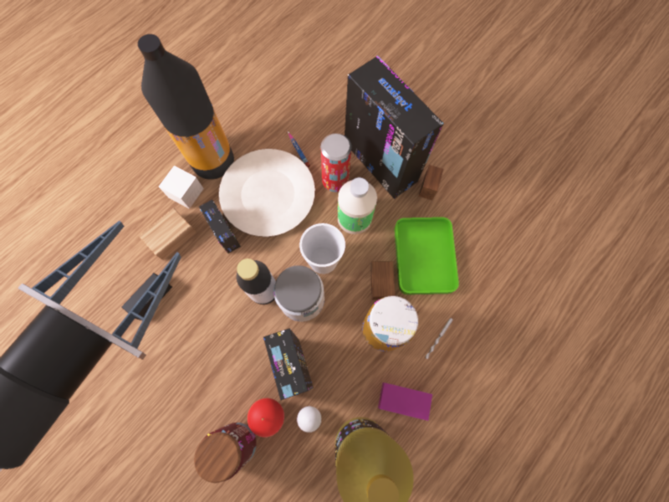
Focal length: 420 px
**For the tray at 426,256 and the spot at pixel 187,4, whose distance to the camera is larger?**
Farther: the spot at pixel 187,4

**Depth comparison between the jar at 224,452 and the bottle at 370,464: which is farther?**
I'd go with the jar.

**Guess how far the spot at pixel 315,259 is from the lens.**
That's 78.6 centimeters.

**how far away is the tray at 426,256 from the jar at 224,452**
47.4 centimeters

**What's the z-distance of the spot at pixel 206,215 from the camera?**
The depth is 74.3 centimeters.

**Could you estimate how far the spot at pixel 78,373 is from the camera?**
Roughly 36.8 centimeters.

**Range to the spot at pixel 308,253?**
About 75.7 centimeters.

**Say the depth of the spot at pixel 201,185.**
It's about 81.6 centimeters away.

